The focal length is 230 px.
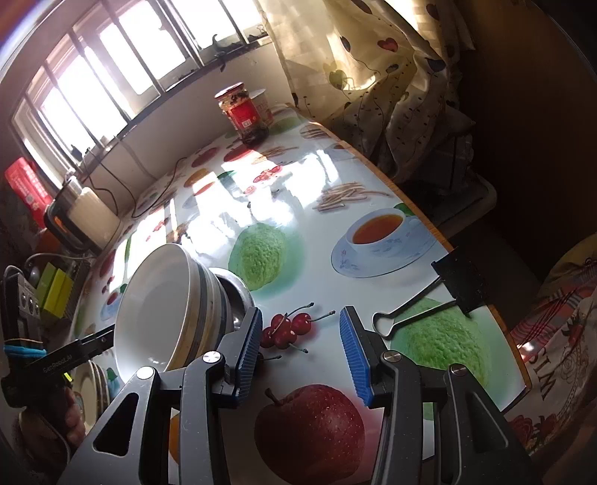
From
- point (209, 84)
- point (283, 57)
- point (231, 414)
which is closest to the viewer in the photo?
point (231, 414)

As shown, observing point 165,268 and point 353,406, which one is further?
point 165,268

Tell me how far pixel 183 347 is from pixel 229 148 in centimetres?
50.8

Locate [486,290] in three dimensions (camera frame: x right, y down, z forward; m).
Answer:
(0.143, 0.028, 0.130)

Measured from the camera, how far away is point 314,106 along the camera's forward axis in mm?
498

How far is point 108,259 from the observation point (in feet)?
1.49

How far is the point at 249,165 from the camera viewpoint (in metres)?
0.39

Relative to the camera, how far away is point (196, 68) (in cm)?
46.3

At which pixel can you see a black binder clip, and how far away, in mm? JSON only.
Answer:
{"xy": [444, 291], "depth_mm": 148}

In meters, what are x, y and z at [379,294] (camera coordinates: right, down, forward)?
(0.063, 0.032, 0.170)

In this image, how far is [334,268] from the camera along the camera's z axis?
199mm

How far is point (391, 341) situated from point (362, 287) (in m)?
0.05

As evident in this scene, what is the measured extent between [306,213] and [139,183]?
27.21 inches

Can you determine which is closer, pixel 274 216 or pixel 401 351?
pixel 401 351

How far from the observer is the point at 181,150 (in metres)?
0.61

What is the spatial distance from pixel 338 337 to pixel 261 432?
0.10 metres

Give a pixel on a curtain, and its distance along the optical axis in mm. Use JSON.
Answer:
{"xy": [373, 75], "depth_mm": 383}

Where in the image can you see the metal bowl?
[233, 295]

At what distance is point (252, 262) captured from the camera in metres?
0.24

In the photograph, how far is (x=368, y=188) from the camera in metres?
0.24
